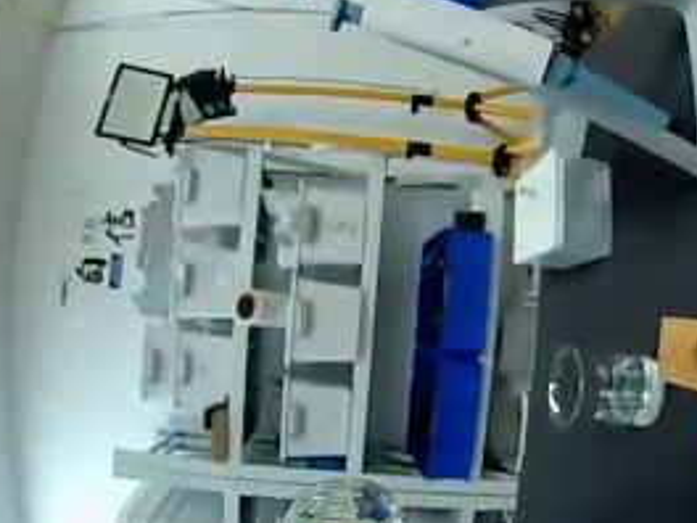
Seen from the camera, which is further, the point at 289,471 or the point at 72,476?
the point at 72,476

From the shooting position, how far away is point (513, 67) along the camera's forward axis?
280 mm

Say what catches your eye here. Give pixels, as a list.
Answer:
- small glass beaker (608, 386)

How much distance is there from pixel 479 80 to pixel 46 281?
222.2cm

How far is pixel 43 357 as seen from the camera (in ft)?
7.764

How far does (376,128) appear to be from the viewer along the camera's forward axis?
239.5cm

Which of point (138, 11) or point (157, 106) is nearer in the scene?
point (157, 106)

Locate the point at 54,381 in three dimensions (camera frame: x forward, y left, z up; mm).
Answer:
(2356, 1411, -518)

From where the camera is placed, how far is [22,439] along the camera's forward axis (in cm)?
232.8

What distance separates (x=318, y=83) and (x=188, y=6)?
809 millimetres

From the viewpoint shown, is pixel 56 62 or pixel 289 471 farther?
pixel 56 62

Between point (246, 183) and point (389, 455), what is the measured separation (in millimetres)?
1265

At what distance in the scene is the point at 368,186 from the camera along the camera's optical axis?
1.991 m

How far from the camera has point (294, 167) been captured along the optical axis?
2.124 m

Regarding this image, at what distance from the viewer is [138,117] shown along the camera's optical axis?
1.669 metres

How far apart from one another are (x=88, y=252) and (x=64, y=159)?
0.495 metres

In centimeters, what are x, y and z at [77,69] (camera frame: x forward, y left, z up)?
(249.7, 134.8, 103.5)

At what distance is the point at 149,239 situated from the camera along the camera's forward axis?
7.897 ft
